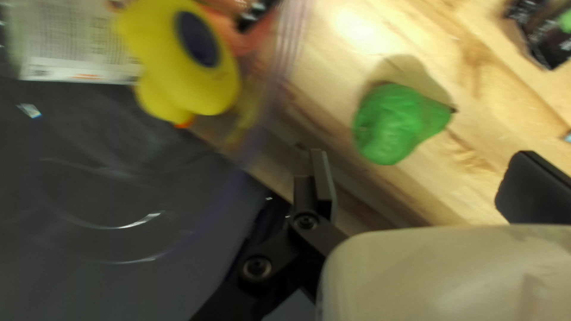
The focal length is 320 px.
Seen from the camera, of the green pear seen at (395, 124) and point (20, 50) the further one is the green pear seen at (395, 124).
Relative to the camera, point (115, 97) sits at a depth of 0.412 m.
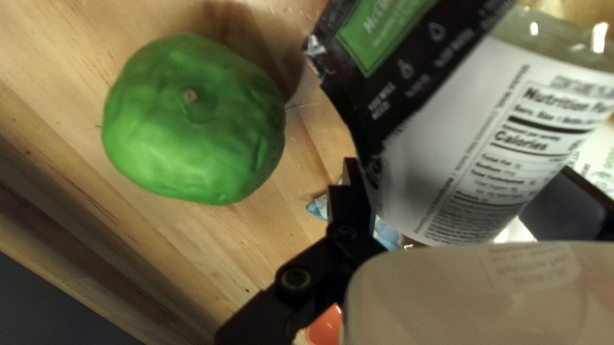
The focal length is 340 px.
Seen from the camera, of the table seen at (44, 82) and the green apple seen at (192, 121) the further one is the table.
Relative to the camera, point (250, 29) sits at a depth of 0.156 m.
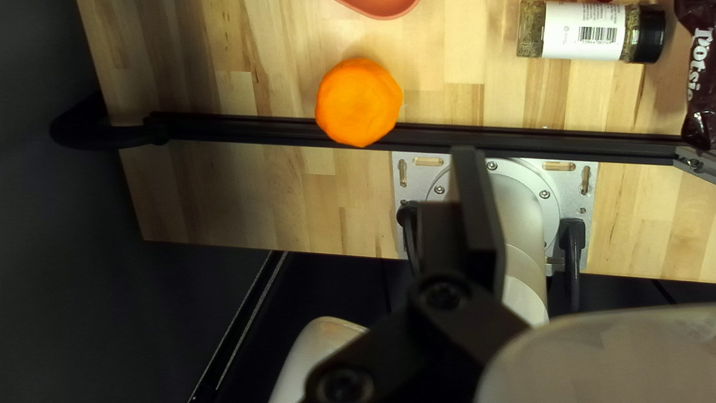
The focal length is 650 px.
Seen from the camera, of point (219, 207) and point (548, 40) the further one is point (219, 207).
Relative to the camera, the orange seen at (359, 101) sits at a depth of 0.517 m.
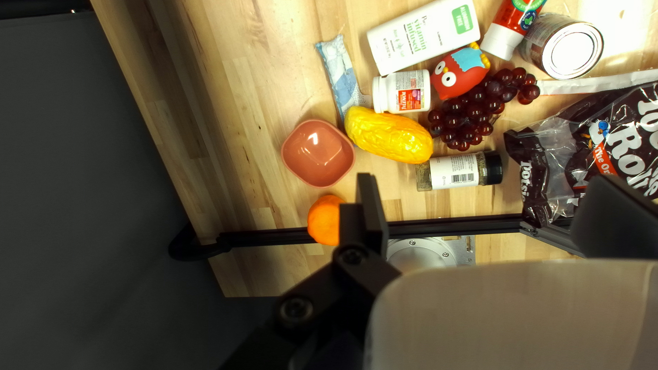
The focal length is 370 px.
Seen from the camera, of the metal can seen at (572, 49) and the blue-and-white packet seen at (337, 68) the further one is the blue-and-white packet.
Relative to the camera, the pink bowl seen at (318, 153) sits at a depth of 0.521 m.
